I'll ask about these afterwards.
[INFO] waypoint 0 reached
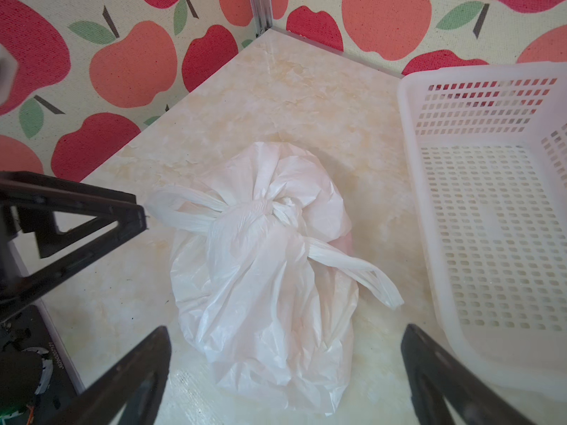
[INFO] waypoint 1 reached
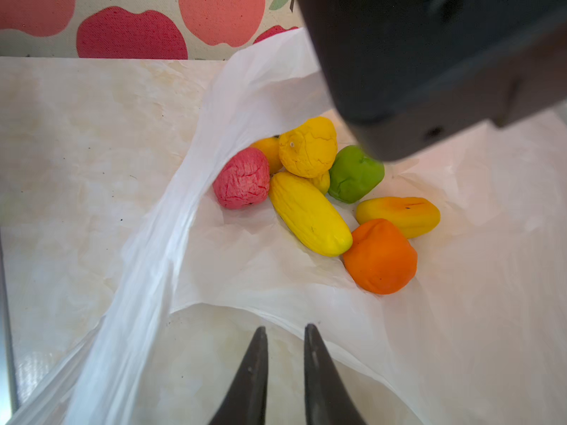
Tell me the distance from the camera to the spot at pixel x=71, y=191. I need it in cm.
~24.5 cm

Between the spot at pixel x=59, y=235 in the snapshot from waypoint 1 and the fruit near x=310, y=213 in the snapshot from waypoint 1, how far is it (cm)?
~24.0 cm

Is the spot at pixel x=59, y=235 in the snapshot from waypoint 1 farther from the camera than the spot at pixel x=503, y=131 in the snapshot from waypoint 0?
no

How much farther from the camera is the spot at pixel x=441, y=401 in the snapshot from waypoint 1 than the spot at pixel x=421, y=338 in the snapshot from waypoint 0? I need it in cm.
16.0 cm

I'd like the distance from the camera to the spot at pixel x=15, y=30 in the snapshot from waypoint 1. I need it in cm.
~35.1 cm

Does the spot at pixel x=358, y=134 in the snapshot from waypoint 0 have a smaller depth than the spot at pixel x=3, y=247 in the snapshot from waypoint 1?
no

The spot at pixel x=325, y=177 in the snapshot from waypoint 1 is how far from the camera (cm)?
~31.3 cm

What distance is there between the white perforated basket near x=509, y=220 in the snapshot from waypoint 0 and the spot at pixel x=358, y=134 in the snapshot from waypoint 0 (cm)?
~25.2 cm

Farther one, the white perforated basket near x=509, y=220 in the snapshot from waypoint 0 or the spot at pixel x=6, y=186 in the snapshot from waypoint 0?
the white perforated basket near x=509, y=220 in the snapshot from waypoint 0

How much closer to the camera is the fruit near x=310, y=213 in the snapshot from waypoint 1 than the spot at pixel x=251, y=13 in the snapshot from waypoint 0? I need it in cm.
36.8 cm

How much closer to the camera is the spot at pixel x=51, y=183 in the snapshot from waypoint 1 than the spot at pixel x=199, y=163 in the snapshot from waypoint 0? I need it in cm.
21.4 cm

